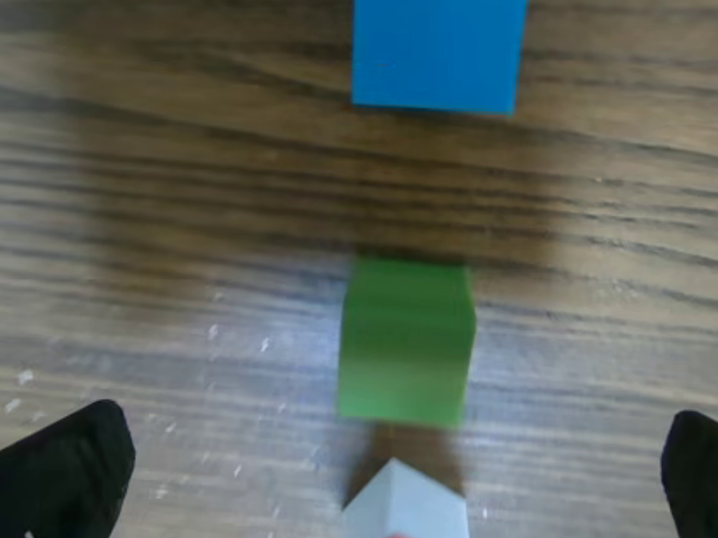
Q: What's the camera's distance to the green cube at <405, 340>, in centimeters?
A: 10.8cm.
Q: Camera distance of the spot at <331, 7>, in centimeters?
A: 11.1cm.
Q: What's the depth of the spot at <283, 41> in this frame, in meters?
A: 0.114m.
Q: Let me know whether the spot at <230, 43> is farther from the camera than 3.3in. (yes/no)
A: Yes.
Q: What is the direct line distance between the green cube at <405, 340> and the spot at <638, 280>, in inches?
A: 2.4in.
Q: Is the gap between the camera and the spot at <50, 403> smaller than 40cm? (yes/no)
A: Yes.
